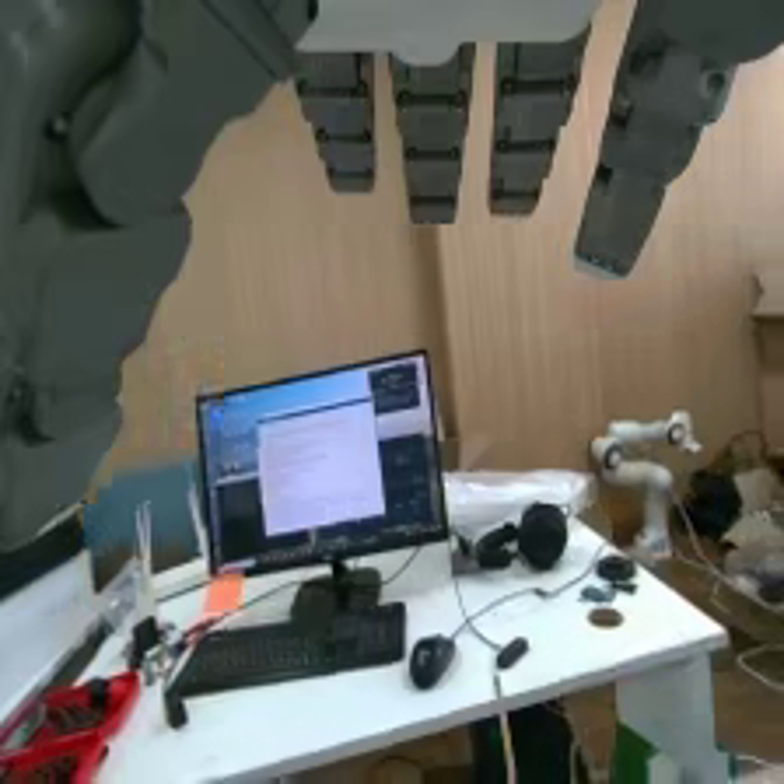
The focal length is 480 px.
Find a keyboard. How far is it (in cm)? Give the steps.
Position in the image: (358, 638)
Edges: (187, 667), (405, 632)
Size in pixels = sqrt((405 - 187)^2 + (667 - 632)^2) = 221 px
Real size ≈ 43.3 cm
Distance from the camera = focal length * real size / size in pixels = 480 * 43.3 / 221 = 94.0 cm
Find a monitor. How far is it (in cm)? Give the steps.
Position in the image: (330, 467)
Edges: (203, 498), (440, 472)
Size in pixels = sqrt((440 - 203)^2 + (498 - 472)^2) = 238 px
Real size ≈ 54.0 cm
Distance from the camera = focal length * real size / size in pixels = 480 * 54.0 / 238 = 108.9 cm
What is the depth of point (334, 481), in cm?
108.0
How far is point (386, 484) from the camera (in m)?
1.074
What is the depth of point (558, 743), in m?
1.014
